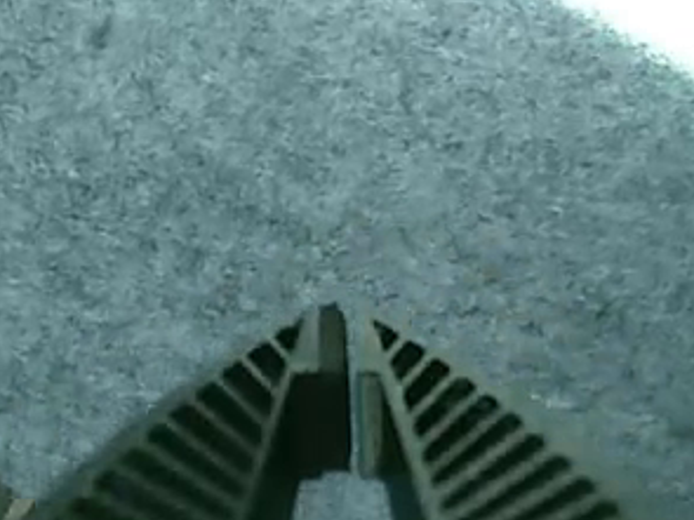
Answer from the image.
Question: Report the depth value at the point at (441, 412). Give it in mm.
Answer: The point at (441, 412) is at a depth of 113 mm.

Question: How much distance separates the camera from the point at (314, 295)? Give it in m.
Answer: From where the picture was taken, the point at (314, 295) is about 0.256 m away.

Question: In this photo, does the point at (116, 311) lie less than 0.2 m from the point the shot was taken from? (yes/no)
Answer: no

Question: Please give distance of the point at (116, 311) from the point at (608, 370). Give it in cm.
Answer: Going straight from the point at (116, 311) to the point at (608, 370) covers 12.0 cm.

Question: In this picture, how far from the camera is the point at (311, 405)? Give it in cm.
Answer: The distance from the camera to the point at (311, 405) is 12.4 cm.

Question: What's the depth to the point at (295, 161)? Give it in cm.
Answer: In this image, the depth of the point at (295, 161) is roughly 24.7 cm.

